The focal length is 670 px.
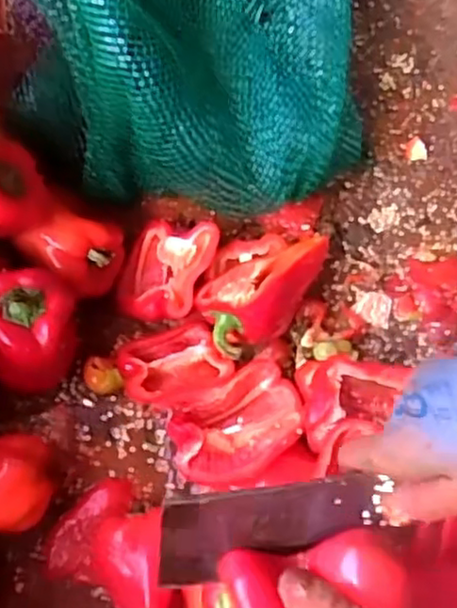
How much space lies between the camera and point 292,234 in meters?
0.625

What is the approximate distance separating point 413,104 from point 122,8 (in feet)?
1.097

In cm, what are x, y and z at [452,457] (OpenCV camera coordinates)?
(11.2, 7.7, 33.1)

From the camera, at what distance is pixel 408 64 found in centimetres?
69.1

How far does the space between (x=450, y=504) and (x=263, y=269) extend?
0.279m

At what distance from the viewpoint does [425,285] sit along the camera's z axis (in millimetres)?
610

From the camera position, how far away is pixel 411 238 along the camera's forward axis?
2.067 ft

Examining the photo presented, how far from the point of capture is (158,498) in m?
0.545

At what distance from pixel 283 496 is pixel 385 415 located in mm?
213

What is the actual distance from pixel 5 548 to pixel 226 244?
1.017 ft

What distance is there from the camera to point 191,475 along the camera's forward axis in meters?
0.510

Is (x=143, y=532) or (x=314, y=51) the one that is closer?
(x=143, y=532)

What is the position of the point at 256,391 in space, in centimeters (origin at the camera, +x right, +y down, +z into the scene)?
(2.5, 7.2, 55.9)

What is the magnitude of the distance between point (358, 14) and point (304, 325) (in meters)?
0.362

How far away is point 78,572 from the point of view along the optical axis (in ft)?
1.740

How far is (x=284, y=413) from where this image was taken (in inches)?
21.29

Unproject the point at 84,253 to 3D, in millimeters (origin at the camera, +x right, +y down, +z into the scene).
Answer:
(-119, -42, 566)

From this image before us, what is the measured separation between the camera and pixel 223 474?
0.513 metres

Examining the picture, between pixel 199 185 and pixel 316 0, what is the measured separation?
184 millimetres
